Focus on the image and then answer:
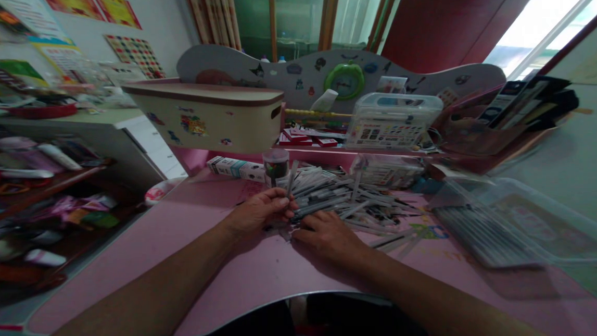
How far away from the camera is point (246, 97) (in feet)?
0.842

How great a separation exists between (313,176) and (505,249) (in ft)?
1.299

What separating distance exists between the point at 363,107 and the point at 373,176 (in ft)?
0.789

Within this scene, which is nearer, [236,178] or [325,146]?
[325,146]

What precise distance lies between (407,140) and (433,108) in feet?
0.293

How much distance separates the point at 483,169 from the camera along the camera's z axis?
0.400 m

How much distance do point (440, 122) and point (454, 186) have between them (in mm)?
214

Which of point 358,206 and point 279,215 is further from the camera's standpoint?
point 358,206

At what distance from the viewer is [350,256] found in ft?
0.795

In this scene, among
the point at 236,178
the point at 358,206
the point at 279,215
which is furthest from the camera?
the point at 236,178

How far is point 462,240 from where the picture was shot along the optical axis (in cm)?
31.9

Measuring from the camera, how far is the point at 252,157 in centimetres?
52.5

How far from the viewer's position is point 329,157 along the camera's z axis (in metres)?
0.550

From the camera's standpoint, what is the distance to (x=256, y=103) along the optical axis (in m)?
0.253

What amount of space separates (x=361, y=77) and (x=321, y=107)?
0.385 feet

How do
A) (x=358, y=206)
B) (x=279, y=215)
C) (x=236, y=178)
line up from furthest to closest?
(x=236, y=178) > (x=358, y=206) > (x=279, y=215)

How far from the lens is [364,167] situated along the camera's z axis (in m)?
0.409

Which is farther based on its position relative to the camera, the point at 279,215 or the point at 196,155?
the point at 196,155

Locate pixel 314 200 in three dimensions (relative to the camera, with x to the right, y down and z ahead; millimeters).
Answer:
(38, 95, 369)

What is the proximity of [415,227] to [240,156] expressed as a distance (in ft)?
1.711

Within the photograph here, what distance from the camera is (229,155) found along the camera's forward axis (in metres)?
0.526

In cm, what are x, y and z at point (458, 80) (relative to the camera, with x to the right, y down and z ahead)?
(36.2, -26.2, 33.0)

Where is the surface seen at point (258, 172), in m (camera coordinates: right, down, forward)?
(-0.107, 0.016, 0.442)
